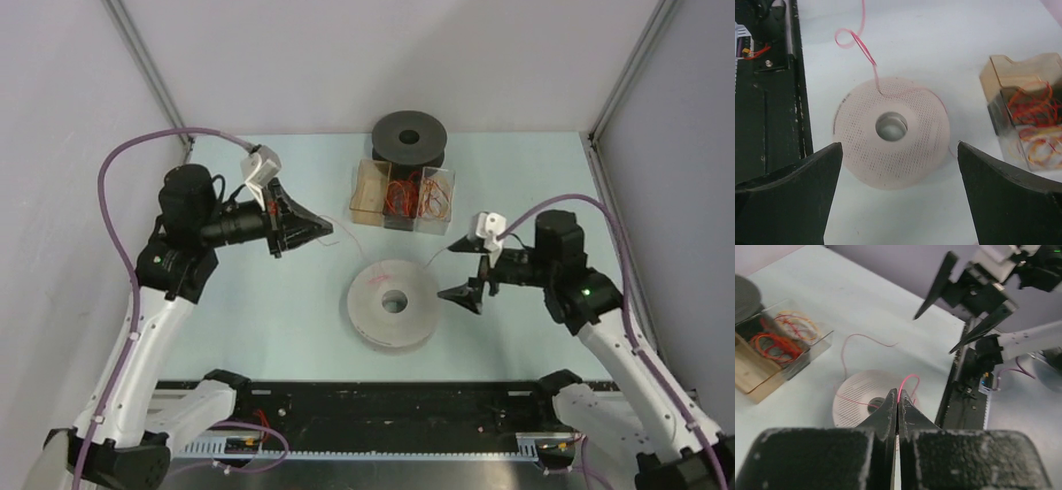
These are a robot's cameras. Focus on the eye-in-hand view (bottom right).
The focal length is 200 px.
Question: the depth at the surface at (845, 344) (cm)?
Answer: 58.8 cm

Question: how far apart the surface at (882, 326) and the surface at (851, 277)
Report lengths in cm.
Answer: 26.2 cm

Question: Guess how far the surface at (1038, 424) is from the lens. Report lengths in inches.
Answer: 25.3 in

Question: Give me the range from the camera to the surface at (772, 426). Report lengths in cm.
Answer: 42.2 cm

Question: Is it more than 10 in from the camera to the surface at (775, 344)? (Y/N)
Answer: Y

